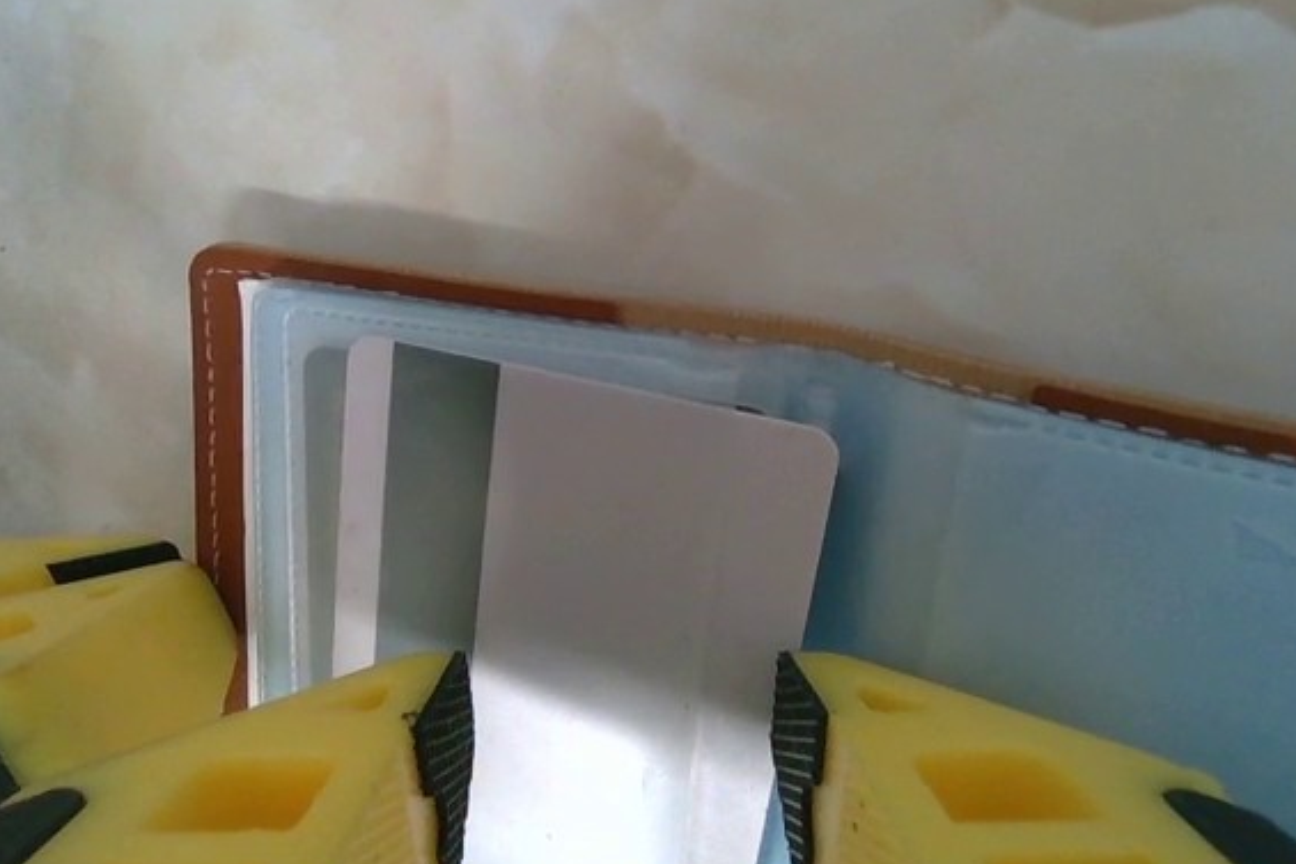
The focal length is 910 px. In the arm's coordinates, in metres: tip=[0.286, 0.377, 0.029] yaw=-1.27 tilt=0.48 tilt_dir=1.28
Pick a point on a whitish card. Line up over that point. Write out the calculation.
Whitish card: at (654, 530)
Spot straight below the gripper: (646, 668)
Error right in the picture ≈ 0.001 m
Error up in the picture ≈ 0.016 m
Picture right, in the arm's axes = (cos(yaw), sin(yaw)) = (cos(-1.27), sin(-1.27)) = (0.296, -0.955)
Picture up, in the arm's axes = (-sin(yaw), cos(yaw)) = (0.955, 0.296)
Move = error right × picture right + error up × picture up = 0.001 × (0.296, -0.955) + 0.016 × (0.955, 0.296) = (0.016, 0.004) m
Target = tip + move = (0.286, 0.377) + (0.016, 0.004) = (0.302, 0.381) m
Length of the move = √(0.016² + 0.004²) = 0.016 m
Already lined up (within 0.02 m)? 0.016 < 0.02, so yes
